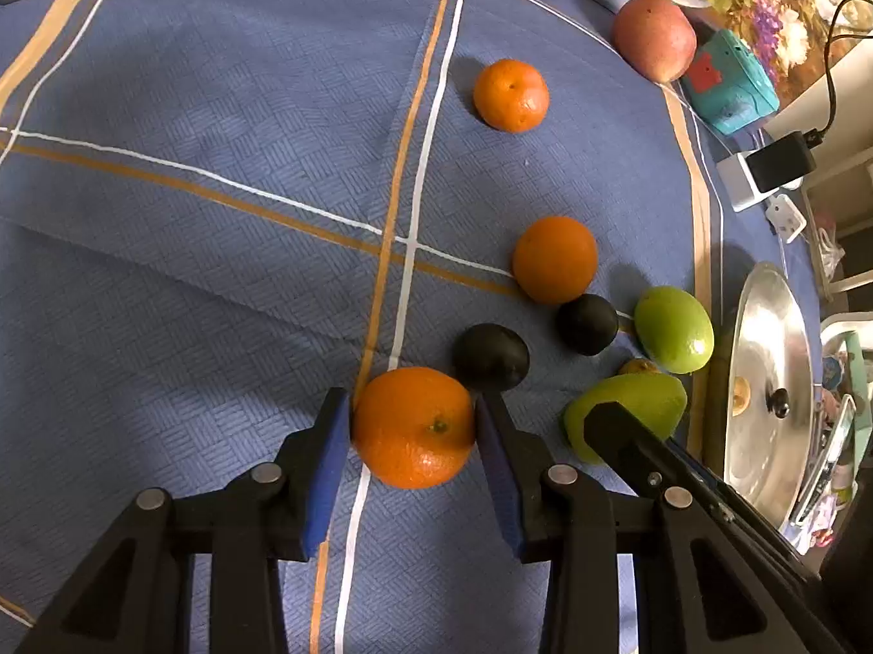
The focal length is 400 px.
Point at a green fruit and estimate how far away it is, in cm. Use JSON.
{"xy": [673, 324], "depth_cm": 15.8}
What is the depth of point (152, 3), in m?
0.14
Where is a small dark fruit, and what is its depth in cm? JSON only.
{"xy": [490, 353], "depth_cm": 13.2}
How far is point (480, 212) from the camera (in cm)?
16.6
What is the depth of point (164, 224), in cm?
12.3
